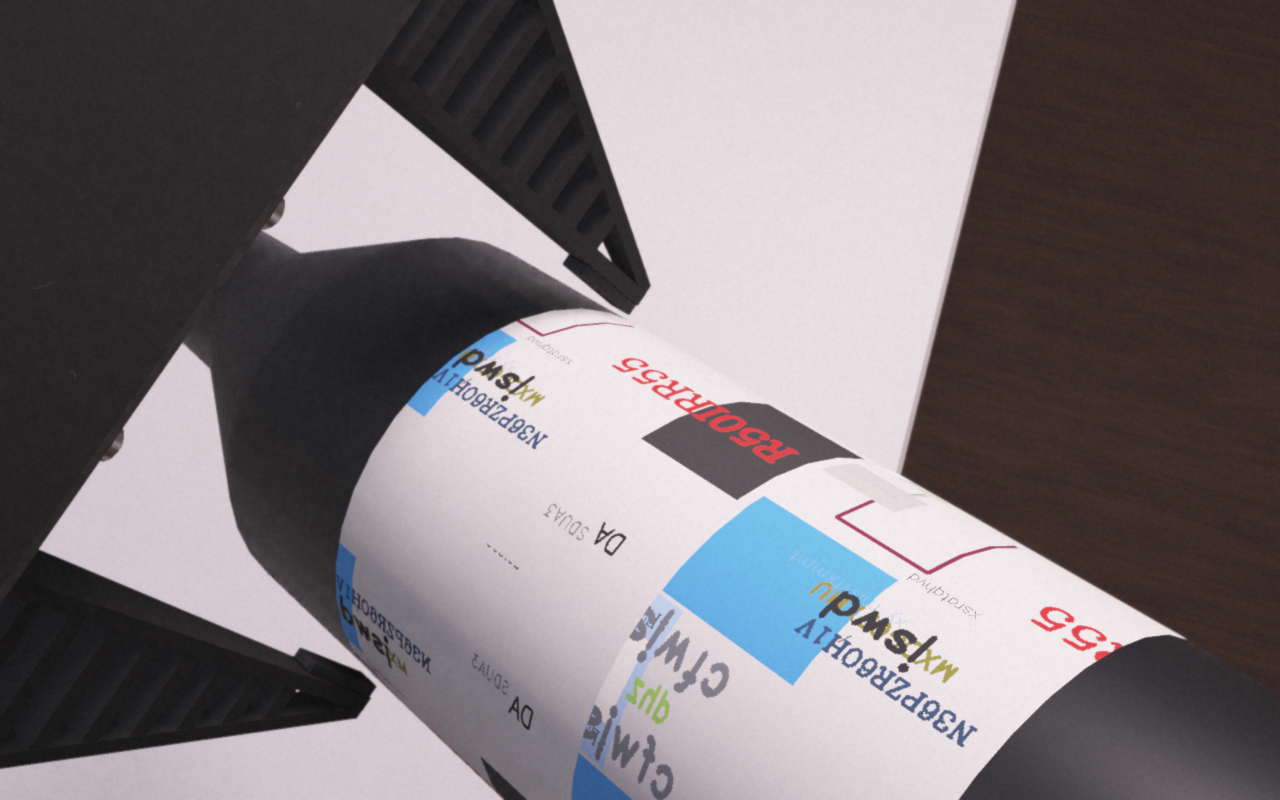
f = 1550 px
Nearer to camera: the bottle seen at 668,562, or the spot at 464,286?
the bottle seen at 668,562
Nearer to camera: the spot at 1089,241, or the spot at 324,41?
the spot at 324,41
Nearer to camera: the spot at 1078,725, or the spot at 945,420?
the spot at 1078,725
